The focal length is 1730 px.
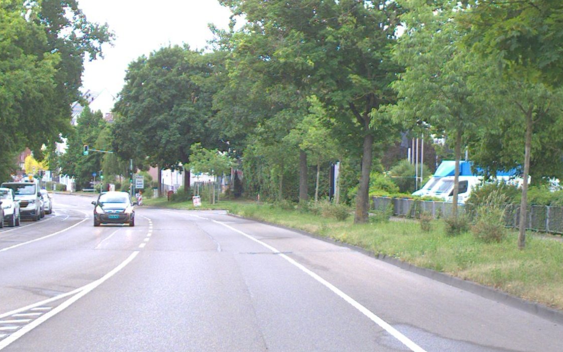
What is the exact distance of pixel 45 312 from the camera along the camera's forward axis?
20.4 meters

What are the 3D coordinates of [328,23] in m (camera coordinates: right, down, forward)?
(1.61, -5.20, 59.57)

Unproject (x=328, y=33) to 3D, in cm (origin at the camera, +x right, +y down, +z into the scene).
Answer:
(154, -464, 5694)

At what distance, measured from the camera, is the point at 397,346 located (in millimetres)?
17092

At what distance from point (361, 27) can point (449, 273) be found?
25.6 meters

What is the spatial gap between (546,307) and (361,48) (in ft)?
113

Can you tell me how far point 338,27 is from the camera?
185 ft

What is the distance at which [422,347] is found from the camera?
55.1 feet

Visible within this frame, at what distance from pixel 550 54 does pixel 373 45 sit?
30843mm

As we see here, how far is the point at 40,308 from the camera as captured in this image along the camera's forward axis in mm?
21357

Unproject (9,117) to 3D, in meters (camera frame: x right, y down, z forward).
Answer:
(-12.02, -2.57, 76.14)

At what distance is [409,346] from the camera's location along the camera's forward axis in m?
16.8

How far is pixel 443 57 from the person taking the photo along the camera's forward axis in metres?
40.0

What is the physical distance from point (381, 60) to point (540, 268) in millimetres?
29335

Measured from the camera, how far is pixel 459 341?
17.5 meters

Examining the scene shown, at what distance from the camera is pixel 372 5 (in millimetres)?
55734
